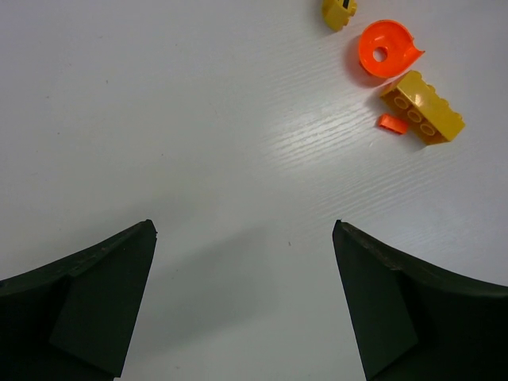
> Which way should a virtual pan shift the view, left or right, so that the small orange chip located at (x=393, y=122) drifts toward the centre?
right
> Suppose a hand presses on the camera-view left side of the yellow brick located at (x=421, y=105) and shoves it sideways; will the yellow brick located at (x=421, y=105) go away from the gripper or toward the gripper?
away from the gripper
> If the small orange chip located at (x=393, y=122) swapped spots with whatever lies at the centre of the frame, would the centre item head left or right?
right
